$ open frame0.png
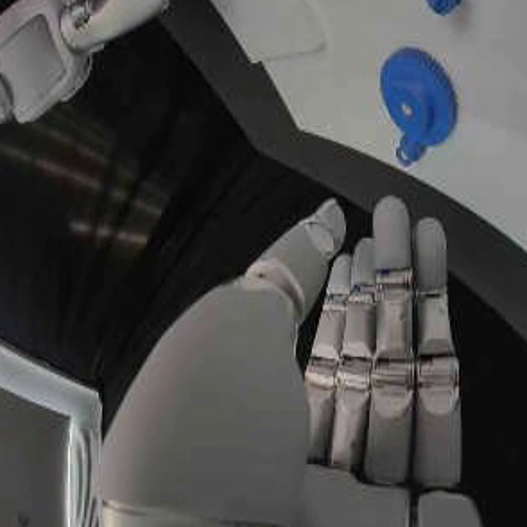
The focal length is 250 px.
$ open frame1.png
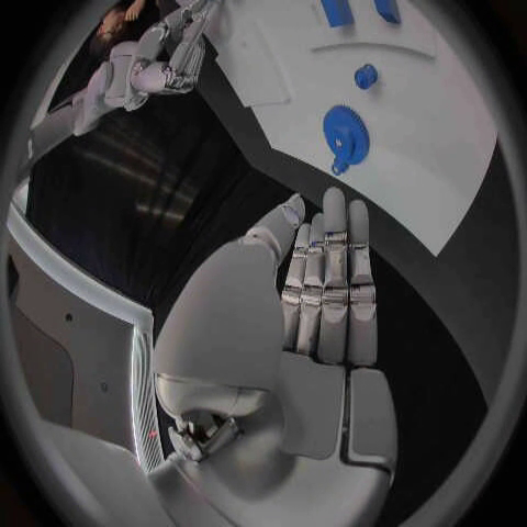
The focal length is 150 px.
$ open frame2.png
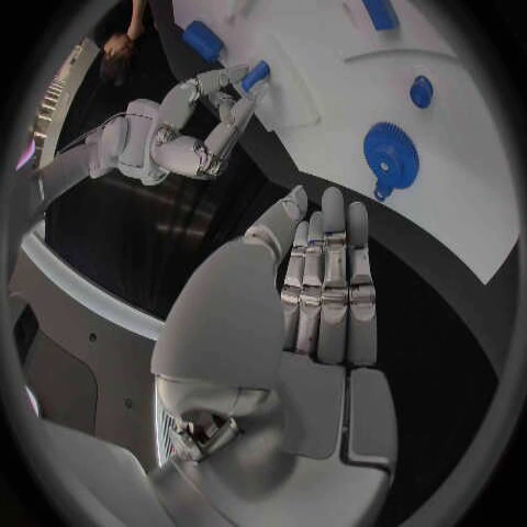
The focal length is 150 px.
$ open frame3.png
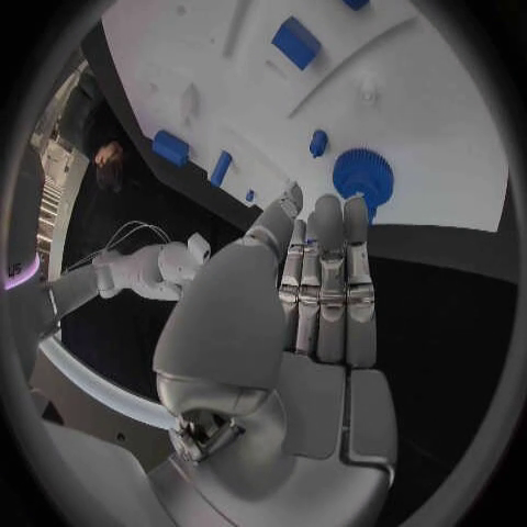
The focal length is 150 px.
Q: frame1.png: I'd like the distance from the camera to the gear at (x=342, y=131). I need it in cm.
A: Approximately 11.8 centimetres.
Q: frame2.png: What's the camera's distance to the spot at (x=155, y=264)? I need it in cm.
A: It's 105.3 centimetres away.
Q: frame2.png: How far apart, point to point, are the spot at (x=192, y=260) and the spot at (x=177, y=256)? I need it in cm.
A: Around 13.4 centimetres, point to point.
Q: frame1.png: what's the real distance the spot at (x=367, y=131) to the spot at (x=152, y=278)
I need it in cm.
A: They're about 163.8 centimetres apart.
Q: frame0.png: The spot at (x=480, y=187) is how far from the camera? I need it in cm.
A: Close to 13.8 centimetres.
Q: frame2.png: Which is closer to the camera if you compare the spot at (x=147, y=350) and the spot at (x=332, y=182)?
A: The spot at (x=332, y=182), I think.
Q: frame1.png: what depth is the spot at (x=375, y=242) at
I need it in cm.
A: Maybe 23.8 centimetres.
